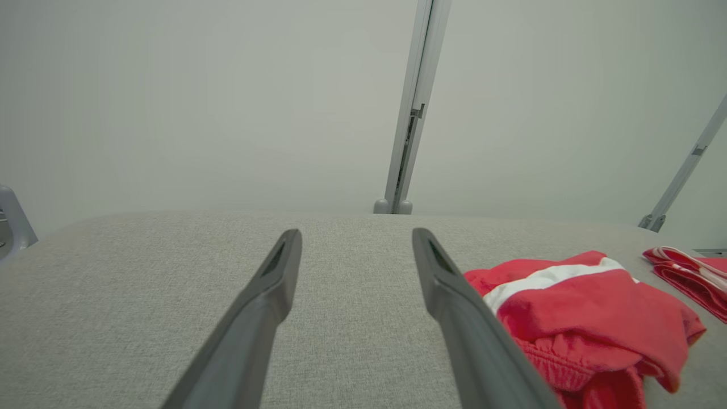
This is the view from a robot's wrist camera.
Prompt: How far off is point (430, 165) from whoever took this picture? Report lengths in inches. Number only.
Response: 30.8

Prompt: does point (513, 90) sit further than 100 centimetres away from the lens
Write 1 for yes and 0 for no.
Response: 0

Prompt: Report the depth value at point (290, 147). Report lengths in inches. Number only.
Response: 28.0

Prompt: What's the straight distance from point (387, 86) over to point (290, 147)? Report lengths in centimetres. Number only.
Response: 28.5

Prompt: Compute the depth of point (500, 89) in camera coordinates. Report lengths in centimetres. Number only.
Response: 71.3

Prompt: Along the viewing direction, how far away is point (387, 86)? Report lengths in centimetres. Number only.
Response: 67.6

